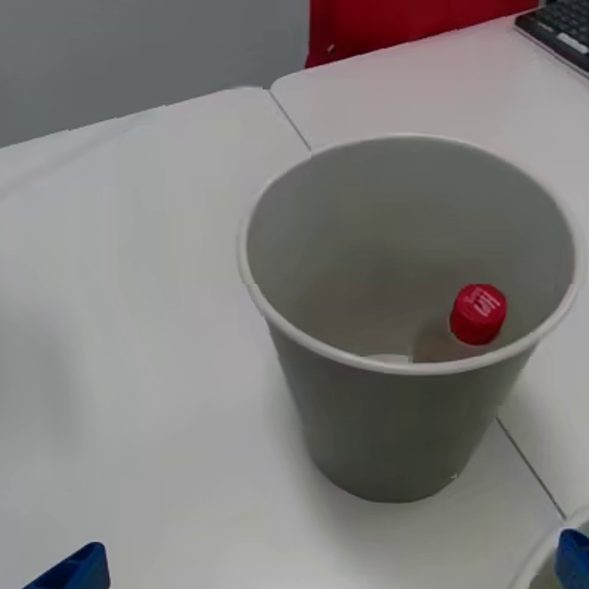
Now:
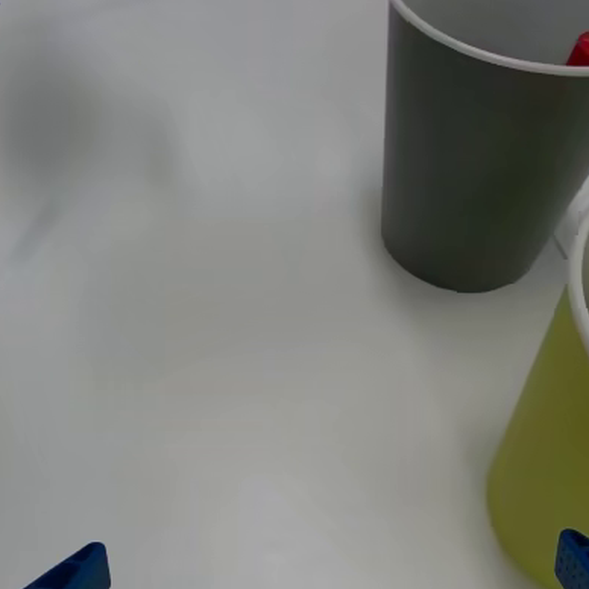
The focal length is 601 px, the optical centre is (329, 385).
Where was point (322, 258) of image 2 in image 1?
[242, 491]
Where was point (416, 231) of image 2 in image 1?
[335, 465]
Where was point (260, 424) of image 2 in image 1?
out of view
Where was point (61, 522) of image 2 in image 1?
out of view
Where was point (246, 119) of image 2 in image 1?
[144, 320]
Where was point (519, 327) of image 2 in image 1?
[465, 541]
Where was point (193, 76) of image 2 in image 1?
[82, 275]
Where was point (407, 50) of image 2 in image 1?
[278, 338]
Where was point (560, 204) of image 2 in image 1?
[484, 427]
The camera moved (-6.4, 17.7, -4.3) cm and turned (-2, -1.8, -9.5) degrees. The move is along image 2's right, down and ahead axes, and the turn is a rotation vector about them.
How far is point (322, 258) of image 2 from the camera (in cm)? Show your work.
Match in image 1: (242, 491)
Lens distortion: small
Corrected for the turn = (242, 491) rotated by (2, 1.8, 9.5) degrees = (247, 455)
Parallax in y = 455 - 258 = 197 px
Pixels from centre = 455 - 385 = 70 px
Depth = (focal length * move down - pixels from centre * move ahead) / parallax = (601 * 17.7 - 70 * (-4.3)) / 197 = (10637.7 - (-301)) / 197 = 10938.7 / 197 = 55.5 cm
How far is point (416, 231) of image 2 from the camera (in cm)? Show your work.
Match in image 1: (335, 465)
Lens distortion: small
Corrected for the turn = (335, 465) rotated by (2, 1.8, 9.5) degrees = (342, 445)
Parallax in y = 445 - 231 = 214 px
Pixels from centre = 445 - 385 = 60 px
Depth = (focal length * move down - pixels from centre * move ahead) / parallax = (601 * 17.7 - 60 * (-4.3)) / 214 = (10637.7 - (-258)) / 214 = 10895.7 / 214 = 50.9 cm
